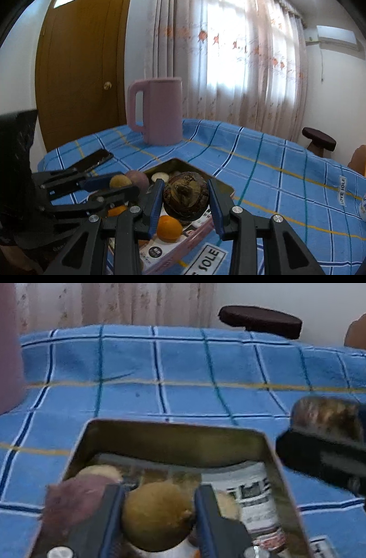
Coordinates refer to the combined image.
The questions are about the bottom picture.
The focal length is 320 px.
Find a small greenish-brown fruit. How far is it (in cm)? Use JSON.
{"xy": [156, 515], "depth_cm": 10.2}
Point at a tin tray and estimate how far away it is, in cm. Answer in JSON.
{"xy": [178, 433], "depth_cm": 26.5}
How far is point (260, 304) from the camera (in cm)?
247.3
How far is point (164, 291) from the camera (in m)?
1.936
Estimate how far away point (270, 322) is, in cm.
198.3
